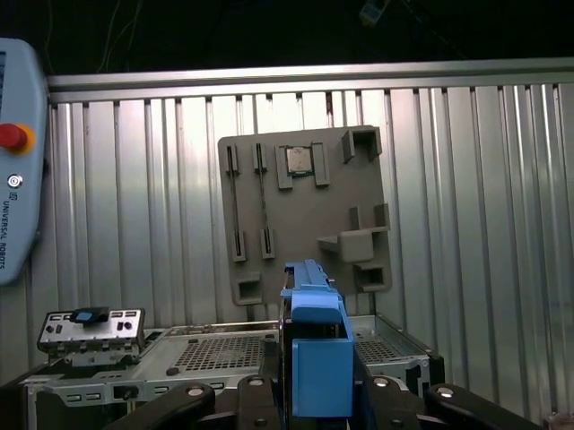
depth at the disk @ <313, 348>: 11.6 centimeters.
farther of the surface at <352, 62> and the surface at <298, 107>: The surface at <352, 62>.
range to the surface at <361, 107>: 47.5 centimeters.
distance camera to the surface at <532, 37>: 132.3 centimeters.
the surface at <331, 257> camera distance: 45.4 centimeters.
